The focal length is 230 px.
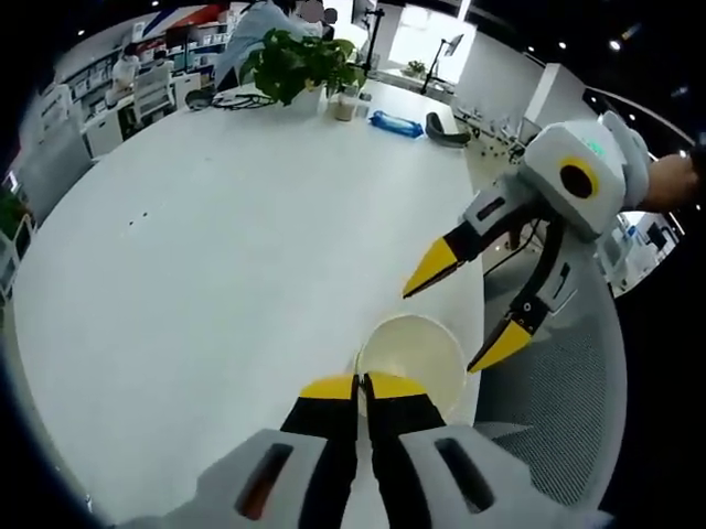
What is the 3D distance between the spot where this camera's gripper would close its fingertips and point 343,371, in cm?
12.4

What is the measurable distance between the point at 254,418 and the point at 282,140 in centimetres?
56.9

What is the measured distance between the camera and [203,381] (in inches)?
7.25

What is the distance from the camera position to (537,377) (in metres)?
0.236

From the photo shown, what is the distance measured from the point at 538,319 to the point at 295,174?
439mm

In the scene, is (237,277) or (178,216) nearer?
(237,277)

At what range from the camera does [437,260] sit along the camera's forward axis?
0.164 m

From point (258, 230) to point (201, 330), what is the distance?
16.5 centimetres

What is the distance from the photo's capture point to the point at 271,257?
29.7 centimetres

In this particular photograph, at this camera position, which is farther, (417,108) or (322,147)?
(417,108)

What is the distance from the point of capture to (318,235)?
336 millimetres

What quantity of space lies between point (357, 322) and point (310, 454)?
0.734ft

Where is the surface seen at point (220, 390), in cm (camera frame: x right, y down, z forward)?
(-14.4, 13.1, 18.5)

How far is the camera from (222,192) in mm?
353

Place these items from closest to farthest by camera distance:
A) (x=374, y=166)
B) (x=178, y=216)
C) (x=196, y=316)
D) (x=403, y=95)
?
(x=196, y=316) < (x=178, y=216) < (x=374, y=166) < (x=403, y=95)

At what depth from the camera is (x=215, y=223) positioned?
310 mm

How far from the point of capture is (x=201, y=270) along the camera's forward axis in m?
0.260

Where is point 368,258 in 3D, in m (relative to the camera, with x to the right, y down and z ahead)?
(0.015, -0.009, 0.330)

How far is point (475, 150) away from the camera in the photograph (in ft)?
10.248

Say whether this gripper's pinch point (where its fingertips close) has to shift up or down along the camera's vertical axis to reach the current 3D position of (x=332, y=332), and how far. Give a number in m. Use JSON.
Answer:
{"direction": "down", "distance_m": 0.026}

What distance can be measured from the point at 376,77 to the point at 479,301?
3628mm

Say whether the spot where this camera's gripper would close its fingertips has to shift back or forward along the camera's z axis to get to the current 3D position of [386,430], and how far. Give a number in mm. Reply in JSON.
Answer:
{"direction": "back", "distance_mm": 64}

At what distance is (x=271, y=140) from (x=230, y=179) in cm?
18.7

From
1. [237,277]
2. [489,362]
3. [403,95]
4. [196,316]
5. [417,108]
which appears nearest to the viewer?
[489,362]

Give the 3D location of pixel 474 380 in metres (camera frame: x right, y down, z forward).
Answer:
(0.150, 0.149, 0.245)

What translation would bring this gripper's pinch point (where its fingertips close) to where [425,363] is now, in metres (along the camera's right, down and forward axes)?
(0.053, 0.023, 0.034)

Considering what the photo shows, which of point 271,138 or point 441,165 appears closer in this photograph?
point 271,138
